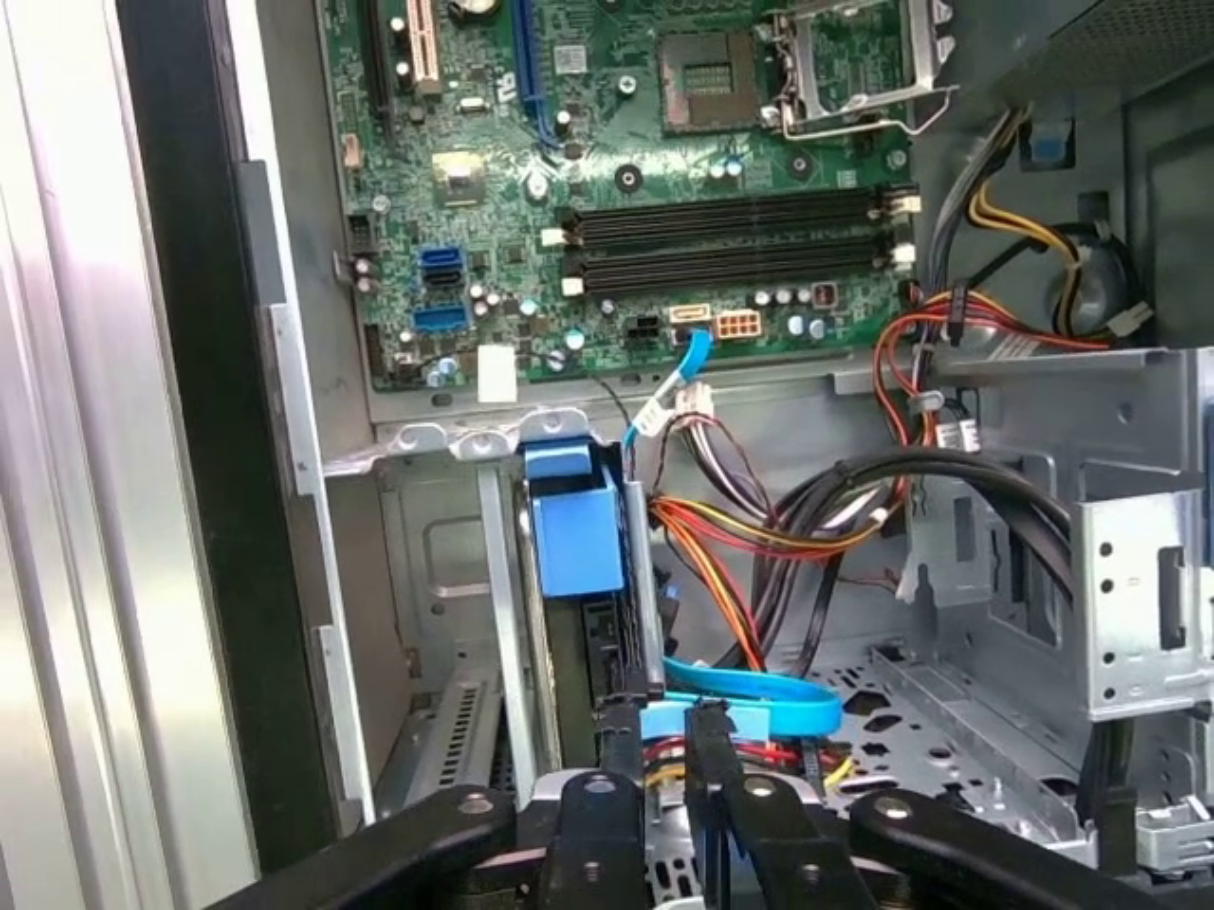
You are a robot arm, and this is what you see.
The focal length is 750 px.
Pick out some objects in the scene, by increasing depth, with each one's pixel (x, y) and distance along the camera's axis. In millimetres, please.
- blue flat cable: [793, 708], 192 mm
- blue plastic drive bracket: [577, 533], 198 mm
- black cable bundle: [1038, 520], 253 mm
- colored wire bundle: [780, 543], 291 mm
- colored wire bundle: [710, 571], 291 mm
- blue flat cable: [698, 351], 296 mm
- colored wire bundle: [981, 311], 308 mm
- colored wire bundle: [983, 213], 313 mm
- black memory slot: [372, 27], 316 mm
- colored wire bundle: [993, 152], 326 mm
- green motherboard: [577, 186], 329 mm
- black memory slot: [678, 222], 331 mm
- black memory slot: [801, 260], 335 mm
- colored wire bundle: [1135, 287], 355 mm

